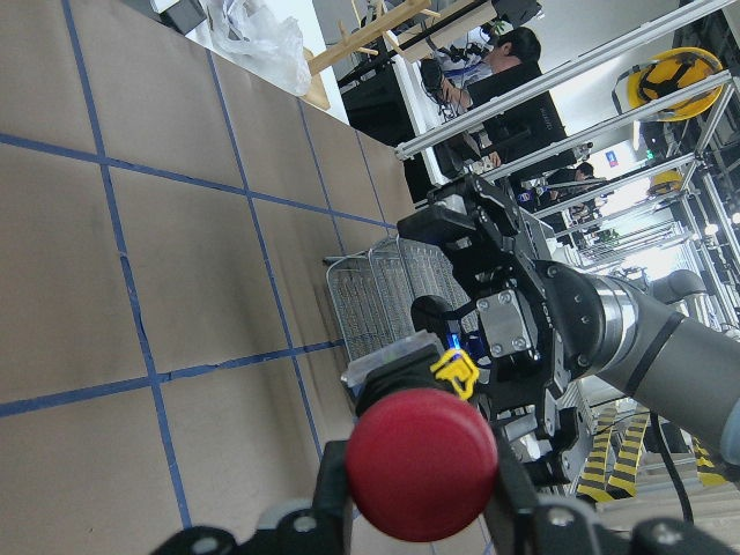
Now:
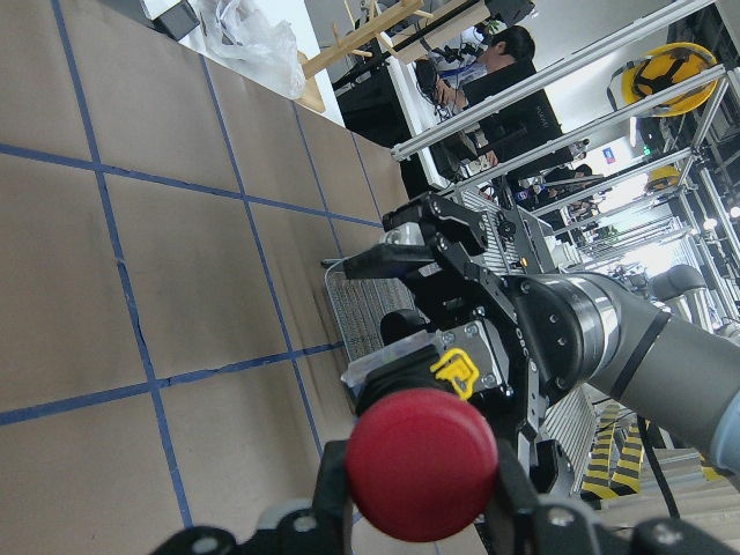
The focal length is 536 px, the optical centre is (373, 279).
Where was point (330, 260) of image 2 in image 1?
[332, 258]
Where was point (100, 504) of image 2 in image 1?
[98, 498]
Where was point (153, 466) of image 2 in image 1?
[152, 461]
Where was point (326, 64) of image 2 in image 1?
[332, 61]
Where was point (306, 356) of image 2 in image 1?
[307, 354]
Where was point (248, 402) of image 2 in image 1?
[247, 399]
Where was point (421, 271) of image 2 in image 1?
moved
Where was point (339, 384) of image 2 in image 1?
[339, 383]
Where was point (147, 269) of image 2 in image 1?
[150, 263]
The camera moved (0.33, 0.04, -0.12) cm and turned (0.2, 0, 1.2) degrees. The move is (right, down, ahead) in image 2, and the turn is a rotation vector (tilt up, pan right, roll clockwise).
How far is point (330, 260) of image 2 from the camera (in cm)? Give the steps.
Same point in image 1: (332, 258)
Lens distortion: small
With the camera's turn undone = (332, 258) rotated by (-0.2, 0, -1.2) degrees = (332, 261)
Disparity in x = 332 - 330 = 2 px, too small to triangulate
Depth by eye: about 92.3 cm
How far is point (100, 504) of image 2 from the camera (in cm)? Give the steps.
Same point in image 1: (98, 498)
Lens distortion: small
With the camera's turn undone = (98, 498) rotated by (-0.2, 0, -1.2) degrees = (102, 506)
Disparity in x = 102 - 100 = 2 px, too small to triangulate
Depth by eye: about 44.6 cm
